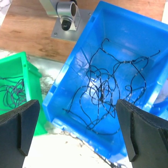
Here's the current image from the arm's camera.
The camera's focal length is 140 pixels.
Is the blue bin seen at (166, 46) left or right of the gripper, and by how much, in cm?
right by 14.7

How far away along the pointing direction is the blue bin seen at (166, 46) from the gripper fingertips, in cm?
11.5

